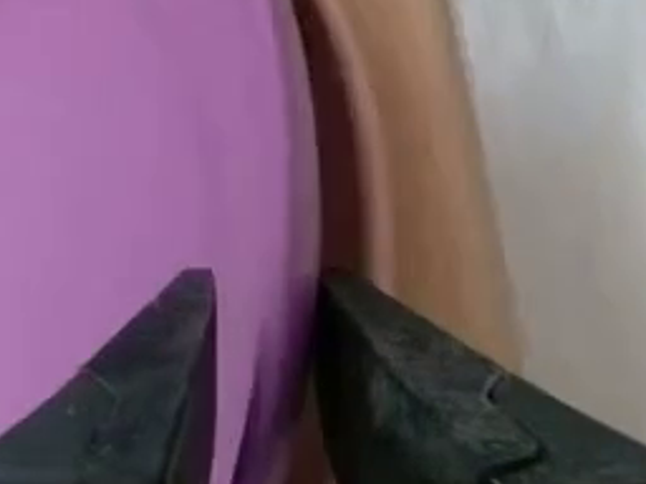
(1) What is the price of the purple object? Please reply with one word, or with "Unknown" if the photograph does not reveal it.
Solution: Unknown
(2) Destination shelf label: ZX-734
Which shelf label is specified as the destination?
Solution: The specified destination shelf label is ZX-734.
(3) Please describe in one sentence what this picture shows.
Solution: The picture is a blurry close-up of two dark gripper fingers at the edge of a smooth purple object, with a tan object and a pale surface beside it.
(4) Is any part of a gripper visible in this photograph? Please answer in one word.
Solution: Yes
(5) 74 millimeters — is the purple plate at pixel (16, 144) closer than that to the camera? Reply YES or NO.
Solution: NO
